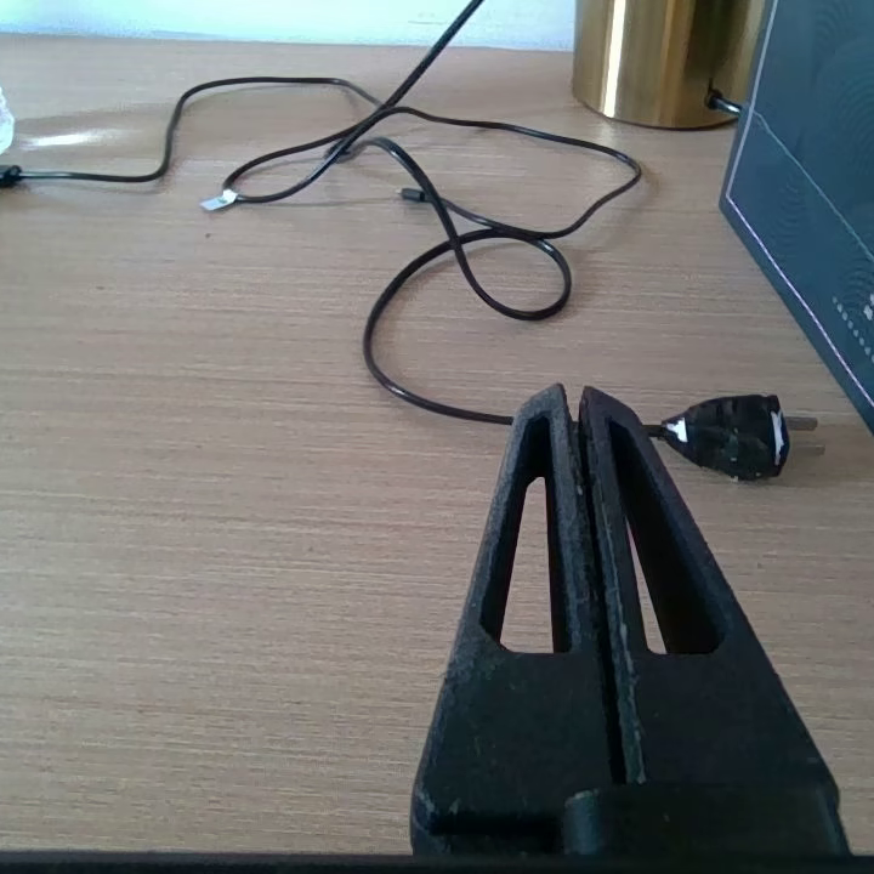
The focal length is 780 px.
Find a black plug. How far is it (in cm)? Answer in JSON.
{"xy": [742, 435], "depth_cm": 29.1}
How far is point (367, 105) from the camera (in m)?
0.50
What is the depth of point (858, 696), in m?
0.24
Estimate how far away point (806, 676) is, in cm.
24.9
